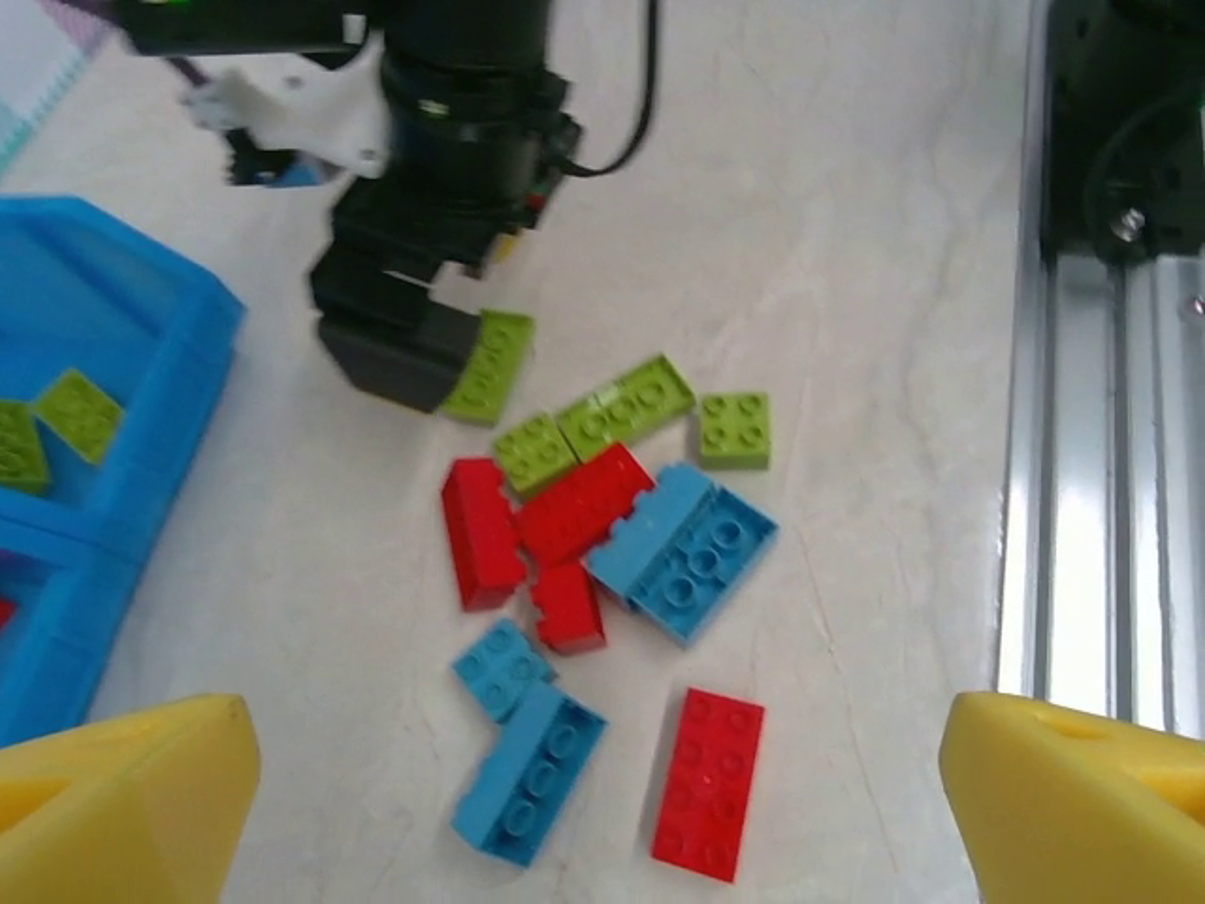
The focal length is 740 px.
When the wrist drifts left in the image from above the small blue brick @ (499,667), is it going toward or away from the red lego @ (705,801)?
Away from.
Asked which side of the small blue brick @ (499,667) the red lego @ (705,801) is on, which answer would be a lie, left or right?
Left.
